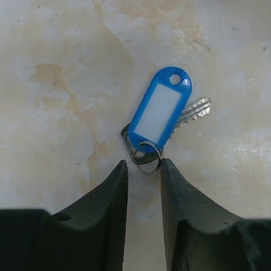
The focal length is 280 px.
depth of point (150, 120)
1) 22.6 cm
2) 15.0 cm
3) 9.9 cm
2) 15.0 cm

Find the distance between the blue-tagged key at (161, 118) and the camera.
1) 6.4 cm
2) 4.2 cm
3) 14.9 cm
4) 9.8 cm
3) 14.9 cm

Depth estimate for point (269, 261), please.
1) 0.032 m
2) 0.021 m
1) 0.032 m

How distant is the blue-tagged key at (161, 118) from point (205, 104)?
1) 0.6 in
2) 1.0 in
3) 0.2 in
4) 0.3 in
2) 1.0 in

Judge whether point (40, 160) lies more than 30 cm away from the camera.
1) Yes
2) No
2) No

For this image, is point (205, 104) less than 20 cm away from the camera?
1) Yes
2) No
1) Yes

